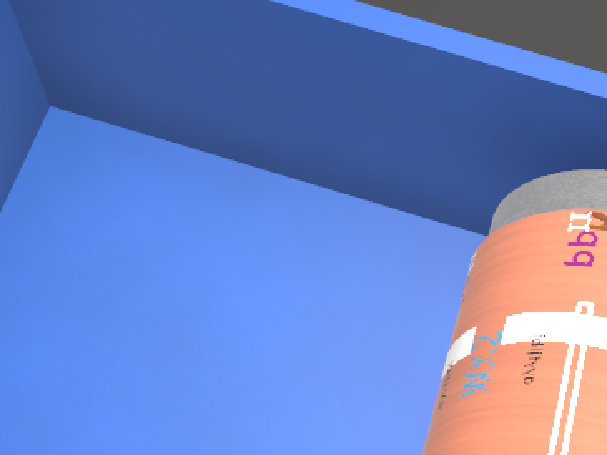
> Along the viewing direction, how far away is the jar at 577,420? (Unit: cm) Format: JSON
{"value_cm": 33}
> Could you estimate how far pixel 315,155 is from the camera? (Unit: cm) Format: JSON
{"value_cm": 47}
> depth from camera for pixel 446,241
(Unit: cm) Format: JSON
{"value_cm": 49}
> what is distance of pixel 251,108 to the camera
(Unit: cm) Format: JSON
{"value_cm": 46}
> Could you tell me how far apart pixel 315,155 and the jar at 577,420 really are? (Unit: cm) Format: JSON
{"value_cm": 17}
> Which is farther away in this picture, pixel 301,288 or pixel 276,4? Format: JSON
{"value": "pixel 301,288"}
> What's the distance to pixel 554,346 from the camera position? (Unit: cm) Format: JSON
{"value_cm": 35}
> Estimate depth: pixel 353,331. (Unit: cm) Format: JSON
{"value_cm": 47}
